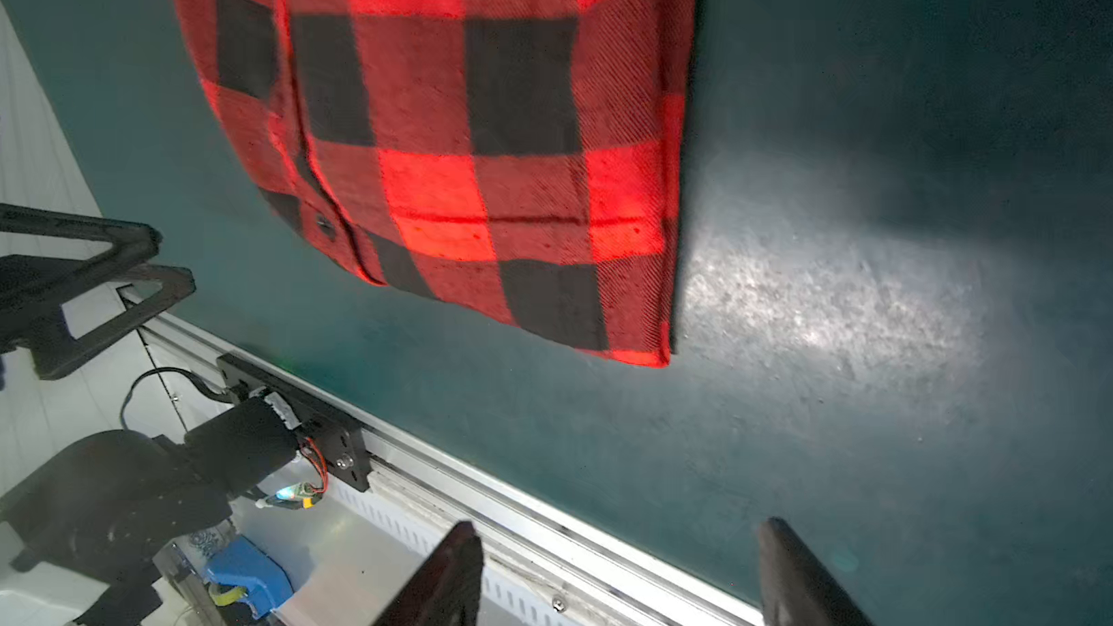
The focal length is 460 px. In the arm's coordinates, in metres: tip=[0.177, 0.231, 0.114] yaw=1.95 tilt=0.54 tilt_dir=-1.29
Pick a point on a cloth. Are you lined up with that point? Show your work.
Cloth: at (440, 43)
Spot straight below the gripper: (734, 329)
Gap right in the image ≈ -0.094 m
Gap up in the image ≈ 0.091 m
Image right, in the arm's axes = (cos(yaw), sin(yaw)) = (cos(1.95), sin(1.95)) = (-0.370, 0.929)
Image up, in the arm's axes = (-sin(yaw), cos(yaw)) = (-0.929, -0.370)
Move = gap right × image right + gap up × image up = -0.094 × (-0.370, 0.929) + 0.091 × (-0.929, -0.370) = (-0.050, -0.121) m
Target = tip + move = (0.177, 0.231) + (-0.050, -0.121) = (0.127, 0.110) m
Length of the move = √((-0.050)² + (-0.121)²) = 0.131 m
Lined up (within 0.02 m)? 0.131 ≥ 0.02, so no
